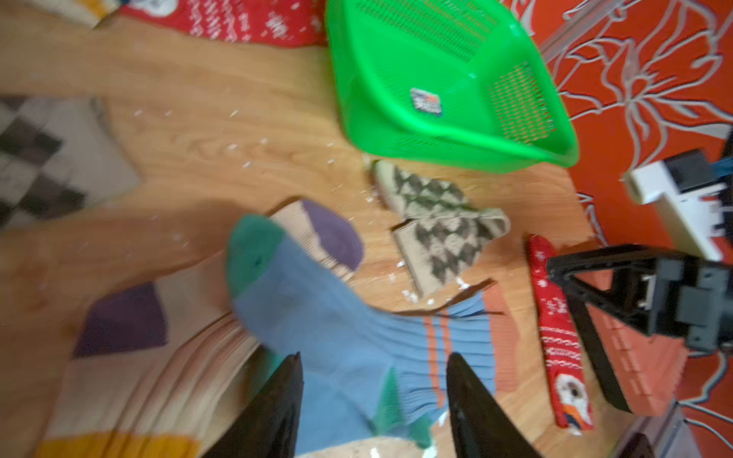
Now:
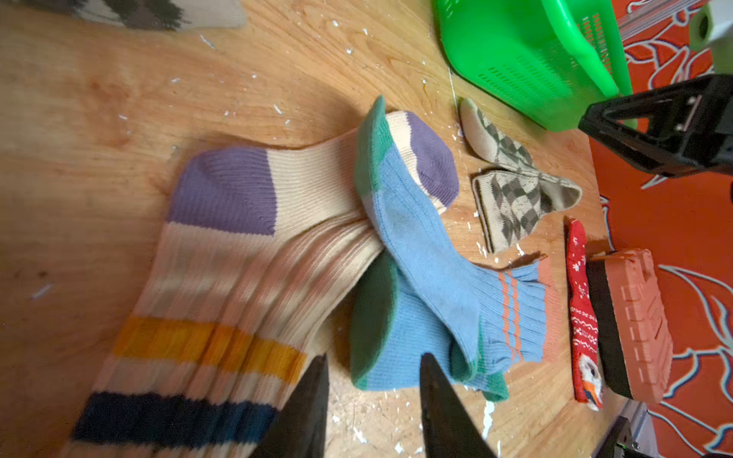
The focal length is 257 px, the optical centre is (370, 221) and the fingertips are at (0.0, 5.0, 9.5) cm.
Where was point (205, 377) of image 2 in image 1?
out of view
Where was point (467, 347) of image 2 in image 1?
[365, 405]
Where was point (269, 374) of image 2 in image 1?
out of view
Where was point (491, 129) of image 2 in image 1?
[413, 179]
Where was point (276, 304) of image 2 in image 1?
[168, 403]
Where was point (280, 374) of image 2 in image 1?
out of view
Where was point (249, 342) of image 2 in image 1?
[143, 440]
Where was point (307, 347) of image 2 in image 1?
[201, 433]
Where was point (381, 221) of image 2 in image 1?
[249, 317]
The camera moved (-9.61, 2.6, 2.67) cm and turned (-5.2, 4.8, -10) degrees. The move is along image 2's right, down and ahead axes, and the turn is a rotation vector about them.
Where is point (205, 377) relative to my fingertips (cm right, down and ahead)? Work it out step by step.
Match in image 1: out of view, so can't triangulate
Depth ≈ 9.4 cm
Right of the camera ≈ -6.1 cm
Down from the camera ≈ 5.4 cm
Offset = (right, down, depth) - fingertips = (-6.1, 5.4, 9.4) - (0.0, 5.0, 9.5) = (-6.1, 0.4, -0.1) cm
Would the fingertips close on that exact spot? no
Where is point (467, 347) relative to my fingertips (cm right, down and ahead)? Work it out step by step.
Match in image 1: (365, 405)
Lens distortion: small
With the camera's turn undone = (365, 405) rotated by (5.2, -4.8, 10) degrees = (316, 368)
Parallax in x = 316 - 467 = -151 px
Pixels from centre = 316 - 370 = -54 px
Depth = (focal length × move right - pixels from centre × move ahead) / parallax = (257 × (-9.61) - (-54) × 2.67) / (-151) = (-2469.77 - (-144.18)) / (-151) = -2325.59 / (-151) = 15.4 cm
Right of the camera ≈ 5.8 cm
Down from the camera ≈ 7.0 cm
Offset = (right, down, depth) - fingertips = (5.8, 7.0, 15.4) - (0.0, 5.0, 9.5) = (5.8, 2.0, 5.9) cm
Would the fingertips close on that exact spot? no
